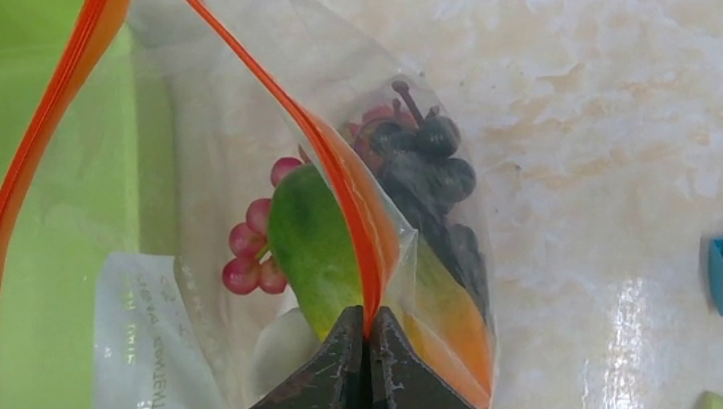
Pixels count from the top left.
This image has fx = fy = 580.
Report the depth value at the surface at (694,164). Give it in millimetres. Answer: 321
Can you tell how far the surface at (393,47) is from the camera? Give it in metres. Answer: 0.374
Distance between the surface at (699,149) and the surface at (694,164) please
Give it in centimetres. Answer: 0.9
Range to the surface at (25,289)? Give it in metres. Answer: 0.414
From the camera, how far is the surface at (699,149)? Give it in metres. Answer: 0.322
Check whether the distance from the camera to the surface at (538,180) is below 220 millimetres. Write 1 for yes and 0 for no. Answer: 0
